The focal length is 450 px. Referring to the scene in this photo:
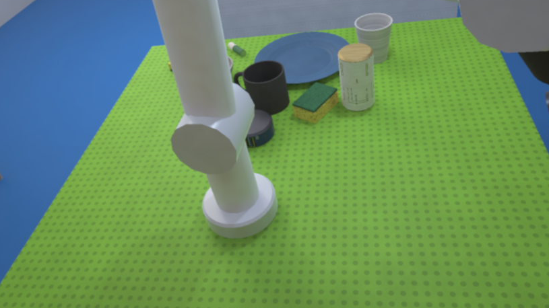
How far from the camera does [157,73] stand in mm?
1167

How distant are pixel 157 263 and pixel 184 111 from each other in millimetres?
260

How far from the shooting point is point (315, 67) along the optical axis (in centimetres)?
105.4

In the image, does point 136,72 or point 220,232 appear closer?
point 220,232

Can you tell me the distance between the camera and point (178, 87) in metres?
0.581

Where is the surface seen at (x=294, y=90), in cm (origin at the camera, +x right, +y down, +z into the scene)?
(4.5, -14.2, 100.6)

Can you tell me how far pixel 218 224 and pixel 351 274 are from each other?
0.708ft

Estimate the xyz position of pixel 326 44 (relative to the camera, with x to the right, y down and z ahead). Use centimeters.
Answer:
(12.8, -27.0, 111.5)

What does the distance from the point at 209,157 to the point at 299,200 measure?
20.7 centimetres

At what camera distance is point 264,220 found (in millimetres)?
715

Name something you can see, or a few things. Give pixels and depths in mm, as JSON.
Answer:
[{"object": "can", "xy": [356, 77], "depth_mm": 853}, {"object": "battery", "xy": [236, 49], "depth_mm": 1159}, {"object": "sponge", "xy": [315, 102], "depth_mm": 900}, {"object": "mug", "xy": [266, 92], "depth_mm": 913}]

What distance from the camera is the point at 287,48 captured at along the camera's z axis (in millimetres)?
1137

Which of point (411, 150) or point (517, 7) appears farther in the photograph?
point (411, 150)

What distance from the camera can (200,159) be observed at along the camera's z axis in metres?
0.624

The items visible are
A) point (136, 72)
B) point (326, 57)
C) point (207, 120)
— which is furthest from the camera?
point (136, 72)

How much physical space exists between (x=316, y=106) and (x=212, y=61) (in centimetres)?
38.2

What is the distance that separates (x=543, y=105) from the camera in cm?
173.4

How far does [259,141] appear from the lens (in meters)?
0.870
